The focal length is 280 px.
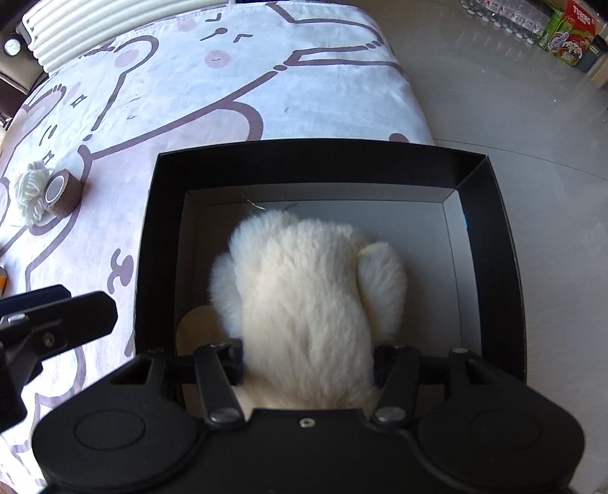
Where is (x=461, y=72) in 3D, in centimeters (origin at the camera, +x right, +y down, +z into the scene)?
(40.7, -51.2, 55.0)

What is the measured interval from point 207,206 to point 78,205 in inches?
6.28

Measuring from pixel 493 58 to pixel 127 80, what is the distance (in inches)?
38.18

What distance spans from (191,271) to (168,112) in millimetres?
183

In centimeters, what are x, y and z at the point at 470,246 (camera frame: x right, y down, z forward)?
(11.6, -1.2, 18.2)

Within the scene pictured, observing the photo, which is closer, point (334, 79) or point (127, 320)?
point (127, 320)

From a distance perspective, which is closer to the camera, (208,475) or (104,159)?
(208,475)

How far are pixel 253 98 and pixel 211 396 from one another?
0.884 feet

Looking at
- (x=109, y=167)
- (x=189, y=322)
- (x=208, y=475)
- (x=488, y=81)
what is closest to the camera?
(x=208, y=475)

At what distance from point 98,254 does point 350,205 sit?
0.735 ft

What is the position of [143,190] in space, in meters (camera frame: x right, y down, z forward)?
(-0.152, -0.066, 0.218)

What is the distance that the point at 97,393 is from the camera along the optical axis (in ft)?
0.168

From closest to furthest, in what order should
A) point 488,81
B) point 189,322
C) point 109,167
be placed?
point 189,322 < point 109,167 < point 488,81

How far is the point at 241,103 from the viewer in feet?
0.792

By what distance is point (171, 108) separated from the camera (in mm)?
240

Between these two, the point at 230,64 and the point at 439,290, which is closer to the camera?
the point at 439,290

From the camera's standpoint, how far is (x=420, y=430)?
0.156ft

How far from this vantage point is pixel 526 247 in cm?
43.6

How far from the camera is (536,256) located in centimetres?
43.2

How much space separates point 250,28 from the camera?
271mm

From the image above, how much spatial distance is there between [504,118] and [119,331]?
81.9 centimetres

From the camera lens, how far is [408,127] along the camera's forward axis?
0.242 meters

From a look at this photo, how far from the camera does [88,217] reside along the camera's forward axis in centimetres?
21.0
